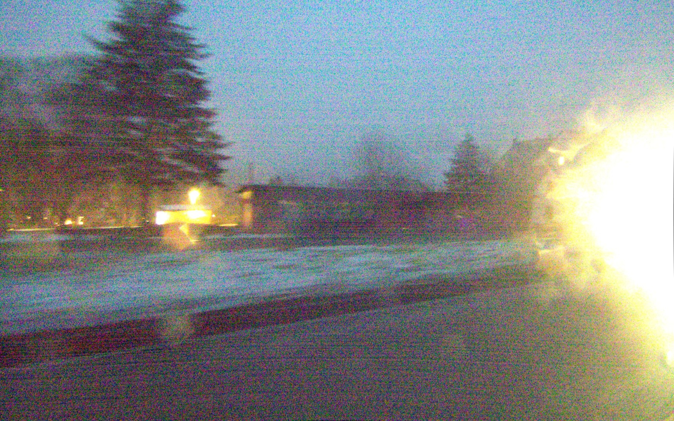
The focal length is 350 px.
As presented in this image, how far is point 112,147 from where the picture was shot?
25239mm

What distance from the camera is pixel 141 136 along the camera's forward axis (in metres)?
24.4

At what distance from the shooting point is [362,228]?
113ft

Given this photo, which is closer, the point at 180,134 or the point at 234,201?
the point at 180,134

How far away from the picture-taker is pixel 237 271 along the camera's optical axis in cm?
884

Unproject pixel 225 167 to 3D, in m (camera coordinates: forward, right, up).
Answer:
(29.89, -9.85, 3.78)

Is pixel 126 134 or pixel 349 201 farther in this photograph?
pixel 349 201

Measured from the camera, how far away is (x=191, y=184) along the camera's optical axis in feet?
105

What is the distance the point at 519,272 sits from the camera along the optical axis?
27.9ft

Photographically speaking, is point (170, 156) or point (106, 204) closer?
point (170, 156)

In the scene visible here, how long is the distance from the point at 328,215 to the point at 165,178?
1531cm

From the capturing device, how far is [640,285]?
7638mm

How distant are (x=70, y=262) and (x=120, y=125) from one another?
15582mm

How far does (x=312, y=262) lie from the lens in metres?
9.90

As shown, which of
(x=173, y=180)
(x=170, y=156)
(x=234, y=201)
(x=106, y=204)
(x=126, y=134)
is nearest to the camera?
(x=126, y=134)

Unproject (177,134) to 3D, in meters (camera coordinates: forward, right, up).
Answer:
(25.10, -11.76, 5.51)

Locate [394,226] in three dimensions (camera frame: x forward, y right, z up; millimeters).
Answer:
(36602, 5766, -1336)

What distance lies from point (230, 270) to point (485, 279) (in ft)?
20.2

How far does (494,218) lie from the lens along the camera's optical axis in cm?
4221

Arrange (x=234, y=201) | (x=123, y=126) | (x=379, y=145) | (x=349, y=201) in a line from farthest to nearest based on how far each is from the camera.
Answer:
(x=234, y=201) > (x=379, y=145) > (x=349, y=201) > (x=123, y=126)

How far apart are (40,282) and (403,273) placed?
765 centimetres

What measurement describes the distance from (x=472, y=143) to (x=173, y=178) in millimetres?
56880

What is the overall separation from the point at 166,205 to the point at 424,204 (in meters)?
36.2
